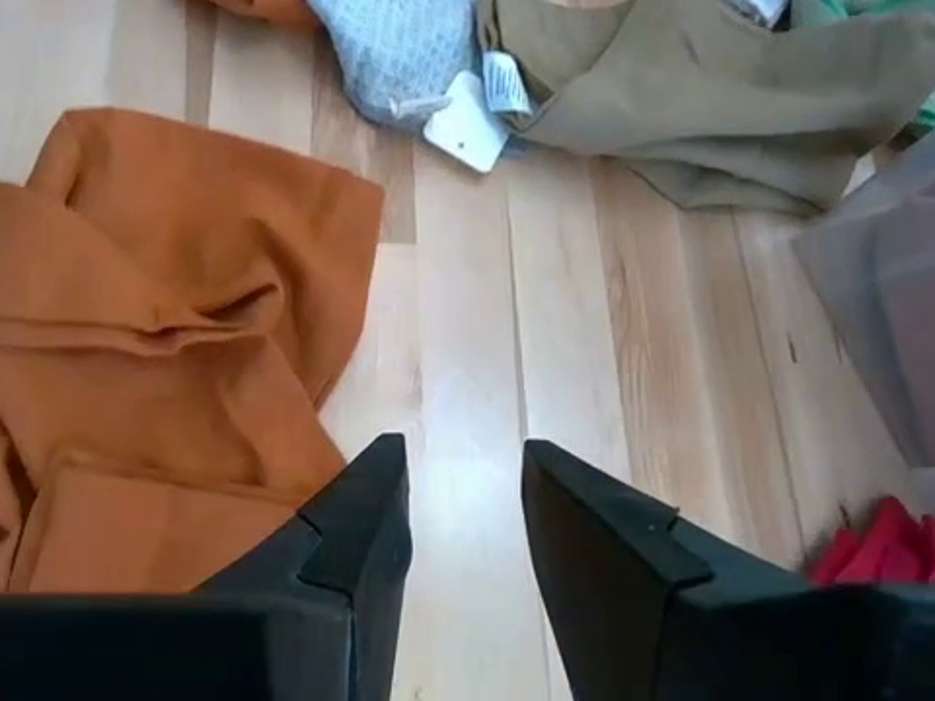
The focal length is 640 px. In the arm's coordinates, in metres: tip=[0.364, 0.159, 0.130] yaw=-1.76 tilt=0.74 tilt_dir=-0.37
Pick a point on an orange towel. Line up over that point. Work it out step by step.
Orange towel: pixel (96, 351)
Going straight down, the gripper lands at: (373, 530)
Gap right in the image ≈ -0.093 m
Gap up in the image ≈ 0.047 m
Image right, in the arm's axes = (cos(yaw), sin(yaw)) = (cos(-1.76), sin(-1.76)) = (-0.188, -0.982)
Image up, in the arm's axes = (-sin(yaw), cos(yaw)) = (0.982, -0.188)
Move = gap right × image right + gap up × image up = -0.093 × (-0.188, -0.982) + 0.047 × (0.982, -0.188) = (0.064, 0.082) m
New position = tip + move = (0.364, 0.159) + (0.064, 0.082) = (0.428, 0.241) m
Length of the move = √(0.064² + 0.082²) = 0.104 m
Already lined up (within 0.02 m)? 0.104 ≥ 0.02, so no
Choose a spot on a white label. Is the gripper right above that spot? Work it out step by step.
White label: pixel (462, 133)
Going straight down, the gripper lands at: (373, 530)
Gap right in the image ≈ 0.035 m
Gap up in the image ≈ 0.176 m
Image right, in the arm's axes = (cos(yaw), sin(yaw)) = (cos(-1.76), sin(-1.76)) = (-0.188, -0.982)
Image up, in the arm's axes = (-sin(yaw), cos(yaw)) = (0.982, -0.188)
Move = gap right × image right + gap up × image up = 0.035 × (-0.188, -0.982) + 0.176 × (0.982, -0.188) = (0.166, -0.067) m
New position = tip + move = (0.364, 0.159) + (0.166, -0.067) = (0.530, 0.092) m
Length of the move = √(0.166² + (-0.067)²) = 0.179 m
Lined up (within 0.02 m)? 0.179 ≥ 0.02, so no
